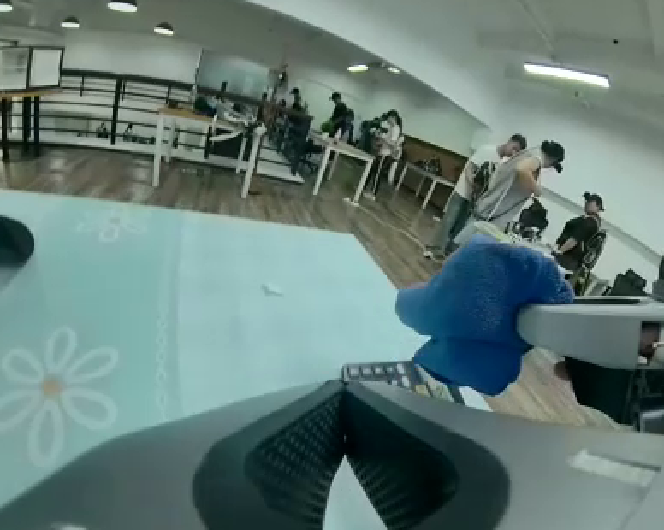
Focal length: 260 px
The estimated depth of the point at (430, 23) from the camera is 2.9 metres.
In this photo, of the point at (539, 101) and the point at (522, 236), the one closer to the camera is the point at (522, 236).
Relative to the camera, the point at (428, 233) sits at a depth of 3.9 metres.
From where the picture was taken, the point at (127, 183) is about 2.1 metres away.
